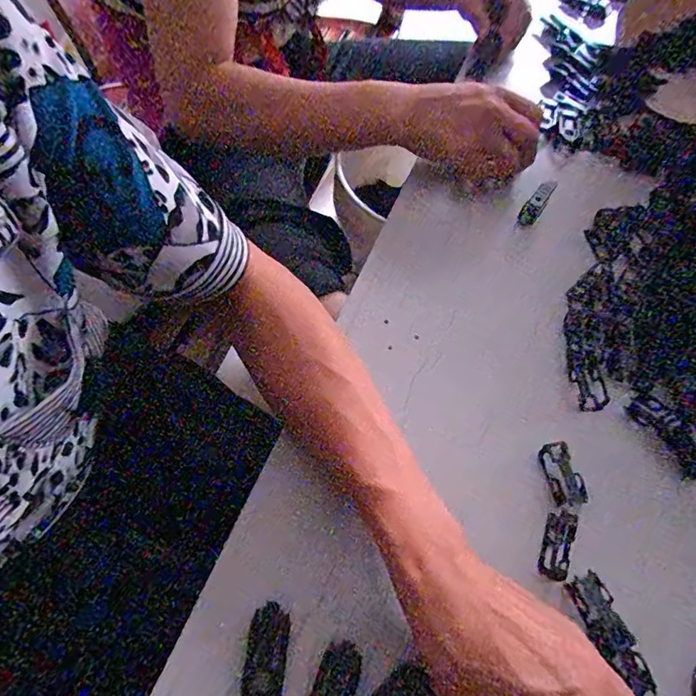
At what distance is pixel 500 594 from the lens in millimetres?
231

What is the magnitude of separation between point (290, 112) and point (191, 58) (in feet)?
0.392

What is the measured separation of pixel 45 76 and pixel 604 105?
52.8cm

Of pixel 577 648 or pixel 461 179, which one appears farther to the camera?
pixel 461 179

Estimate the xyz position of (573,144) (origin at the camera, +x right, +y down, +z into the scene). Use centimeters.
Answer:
(23.4, -21.1, 48.6)

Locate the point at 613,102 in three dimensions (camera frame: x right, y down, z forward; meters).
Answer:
(0.285, -0.263, 0.501)

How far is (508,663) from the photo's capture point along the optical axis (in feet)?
0.681

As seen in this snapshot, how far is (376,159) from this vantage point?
0.920 metres

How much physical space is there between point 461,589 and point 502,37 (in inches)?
23.31

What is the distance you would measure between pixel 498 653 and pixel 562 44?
2.124 feet

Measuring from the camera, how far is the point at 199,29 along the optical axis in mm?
443

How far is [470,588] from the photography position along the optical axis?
22.9 cm

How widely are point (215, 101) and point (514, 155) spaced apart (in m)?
0.318

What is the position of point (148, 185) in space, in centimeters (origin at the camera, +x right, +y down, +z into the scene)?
(-10.0, -8.2, 23.6)

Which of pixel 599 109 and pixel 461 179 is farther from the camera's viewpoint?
pixel 599 109

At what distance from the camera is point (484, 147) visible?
1.387ft

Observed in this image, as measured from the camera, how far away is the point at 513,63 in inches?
23.74

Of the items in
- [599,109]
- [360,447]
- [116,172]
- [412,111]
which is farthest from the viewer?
[599,109]

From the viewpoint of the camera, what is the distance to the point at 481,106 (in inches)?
15.82

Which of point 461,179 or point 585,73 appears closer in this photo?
point 461,179

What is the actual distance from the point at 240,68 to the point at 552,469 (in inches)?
17.79

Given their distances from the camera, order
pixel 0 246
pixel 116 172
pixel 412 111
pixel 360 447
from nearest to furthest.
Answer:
pixel 0 246 < pixel 116 172 < pixel 360 447 < pixel 412 111

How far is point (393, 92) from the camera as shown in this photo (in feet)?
1.391
